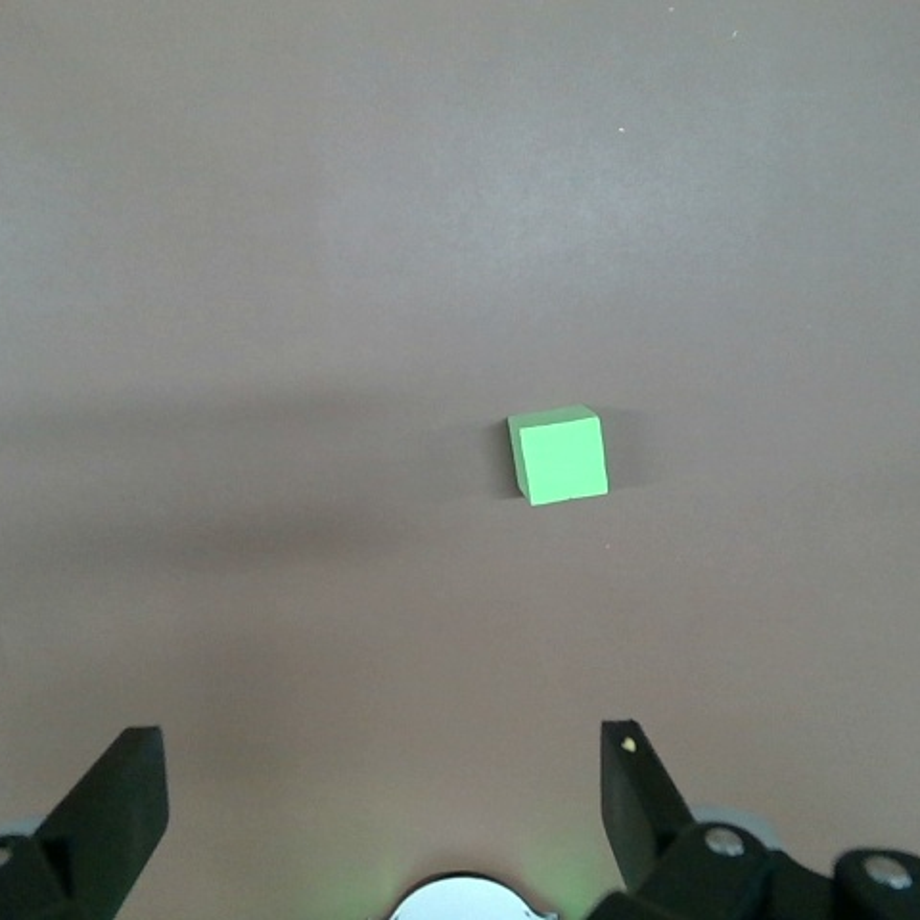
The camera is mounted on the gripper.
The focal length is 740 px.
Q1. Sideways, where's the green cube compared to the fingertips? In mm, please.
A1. right: 106

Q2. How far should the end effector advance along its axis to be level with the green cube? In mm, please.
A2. 385

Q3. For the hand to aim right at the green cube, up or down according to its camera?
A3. up

